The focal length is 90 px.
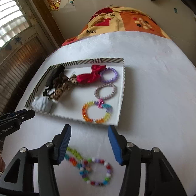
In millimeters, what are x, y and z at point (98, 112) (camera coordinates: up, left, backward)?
(-36, -1, -230)

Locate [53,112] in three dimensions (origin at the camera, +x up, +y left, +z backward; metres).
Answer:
(-0.045, 0.137, -0.260)

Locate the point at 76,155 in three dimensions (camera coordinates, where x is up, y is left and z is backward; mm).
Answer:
(-129, 45, -176)

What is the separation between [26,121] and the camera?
10.56 inches

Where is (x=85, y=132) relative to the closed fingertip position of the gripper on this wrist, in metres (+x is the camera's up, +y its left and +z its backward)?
(-0.038, 0.016, -0.082)

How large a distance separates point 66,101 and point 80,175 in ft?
0.70

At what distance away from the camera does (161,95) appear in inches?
8.52

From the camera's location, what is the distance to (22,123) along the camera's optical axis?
0.877ft

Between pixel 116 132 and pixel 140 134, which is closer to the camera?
pixel 116 132

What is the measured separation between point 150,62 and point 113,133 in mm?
319

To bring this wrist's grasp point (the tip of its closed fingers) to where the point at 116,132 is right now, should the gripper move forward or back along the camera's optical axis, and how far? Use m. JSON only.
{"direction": "back", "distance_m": 0.024}

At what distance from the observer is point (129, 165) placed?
0.171 feet

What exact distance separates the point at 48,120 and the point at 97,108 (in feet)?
0.51

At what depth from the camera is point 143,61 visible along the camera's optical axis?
0.30 meters

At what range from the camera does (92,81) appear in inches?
10.57

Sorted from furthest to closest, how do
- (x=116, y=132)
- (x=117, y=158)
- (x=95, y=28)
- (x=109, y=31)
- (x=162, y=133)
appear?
(x=95, y=28) > (x=109, y=31) > (x=162, y=133) > (x=116, y=132) > (x=117, y=158)

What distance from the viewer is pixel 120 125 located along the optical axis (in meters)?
0.20

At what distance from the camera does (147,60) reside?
0.30 metres

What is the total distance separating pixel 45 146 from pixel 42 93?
1.036ft

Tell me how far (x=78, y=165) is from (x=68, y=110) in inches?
6.03

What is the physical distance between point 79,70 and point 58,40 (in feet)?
1.95

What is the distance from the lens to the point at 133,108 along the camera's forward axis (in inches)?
8.59

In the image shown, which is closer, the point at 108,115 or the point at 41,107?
the point at 108,115

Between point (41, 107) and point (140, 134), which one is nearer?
point (140, 134)

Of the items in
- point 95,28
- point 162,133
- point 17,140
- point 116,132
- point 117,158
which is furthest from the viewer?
point 95,28

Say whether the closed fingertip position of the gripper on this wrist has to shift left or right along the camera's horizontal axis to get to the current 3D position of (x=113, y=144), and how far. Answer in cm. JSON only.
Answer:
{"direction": "right", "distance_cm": 3.0}

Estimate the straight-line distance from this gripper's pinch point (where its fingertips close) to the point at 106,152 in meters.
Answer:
0.09
